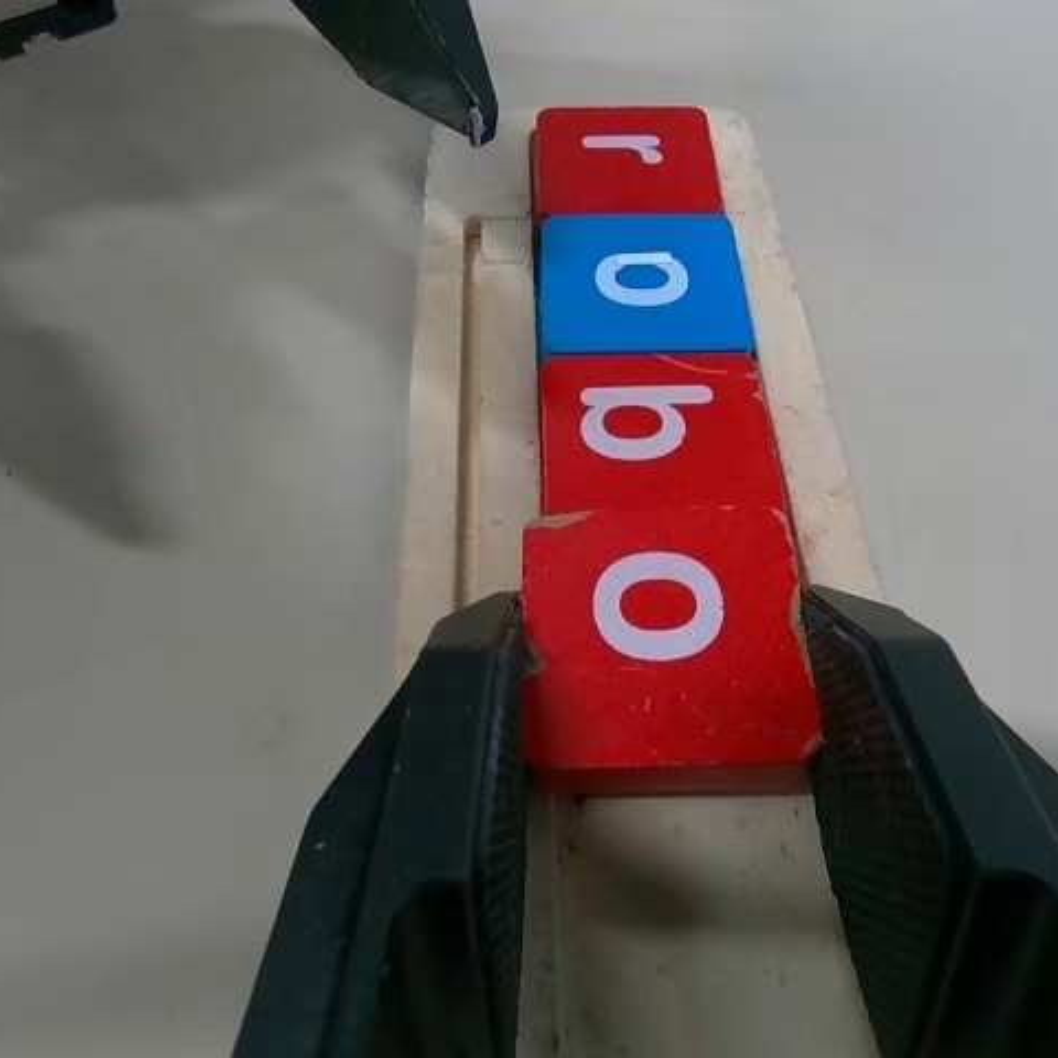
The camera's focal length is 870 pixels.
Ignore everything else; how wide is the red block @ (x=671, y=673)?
2.8 cm

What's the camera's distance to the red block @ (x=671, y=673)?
8.9 cm

